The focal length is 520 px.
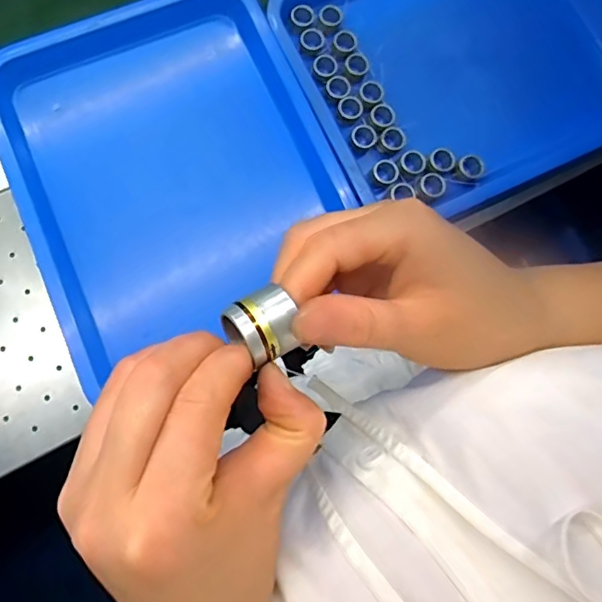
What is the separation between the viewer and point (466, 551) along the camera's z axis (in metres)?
0.196

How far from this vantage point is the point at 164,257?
1.650ft

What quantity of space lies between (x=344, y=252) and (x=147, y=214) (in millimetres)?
353

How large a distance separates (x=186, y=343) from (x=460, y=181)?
0.449m

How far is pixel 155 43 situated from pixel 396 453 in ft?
1.557

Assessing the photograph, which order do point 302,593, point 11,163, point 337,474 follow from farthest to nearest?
point 11,163
point 337,474
point 302,593

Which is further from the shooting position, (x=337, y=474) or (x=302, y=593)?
(x=337, y=474)

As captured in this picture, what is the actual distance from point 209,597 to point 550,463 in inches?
4.62

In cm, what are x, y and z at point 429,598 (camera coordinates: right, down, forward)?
(3.8, 8.9, 18.6)

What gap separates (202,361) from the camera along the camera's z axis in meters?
0.177

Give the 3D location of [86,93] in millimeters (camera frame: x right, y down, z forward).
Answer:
(-223, -215, 494)

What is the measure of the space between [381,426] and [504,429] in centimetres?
4.9

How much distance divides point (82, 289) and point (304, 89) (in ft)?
0.974

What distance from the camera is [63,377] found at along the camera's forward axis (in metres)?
0.484

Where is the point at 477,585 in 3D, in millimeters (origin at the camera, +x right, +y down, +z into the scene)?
(53, 86, 189)

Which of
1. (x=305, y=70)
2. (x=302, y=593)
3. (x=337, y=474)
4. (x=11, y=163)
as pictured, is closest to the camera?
(x=302, y=593)

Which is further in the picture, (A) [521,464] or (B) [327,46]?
(B) [327,46]

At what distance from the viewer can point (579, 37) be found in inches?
24.88

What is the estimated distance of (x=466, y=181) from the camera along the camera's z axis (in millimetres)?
551

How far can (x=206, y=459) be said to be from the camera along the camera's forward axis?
0.530ft

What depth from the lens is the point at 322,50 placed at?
53.6 centimetres

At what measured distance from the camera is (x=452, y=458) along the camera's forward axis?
21.1 centimetres

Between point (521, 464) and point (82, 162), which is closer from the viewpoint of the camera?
point (521, 464)
